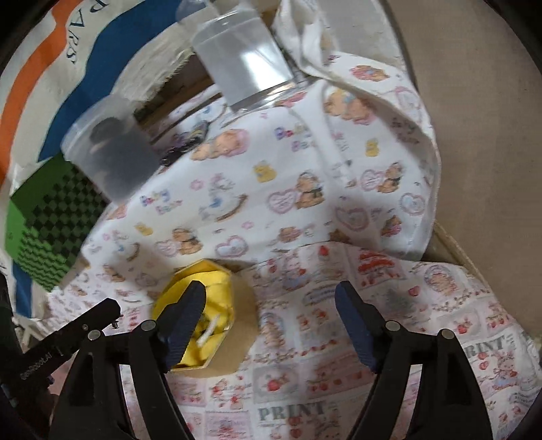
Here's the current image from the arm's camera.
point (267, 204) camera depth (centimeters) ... 18.6
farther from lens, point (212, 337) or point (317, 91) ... point (212, 337)
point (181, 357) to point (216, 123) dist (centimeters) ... 20.4
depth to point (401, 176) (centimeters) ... 18.4
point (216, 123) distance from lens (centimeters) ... 19.1
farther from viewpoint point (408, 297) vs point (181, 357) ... point (408, 297)
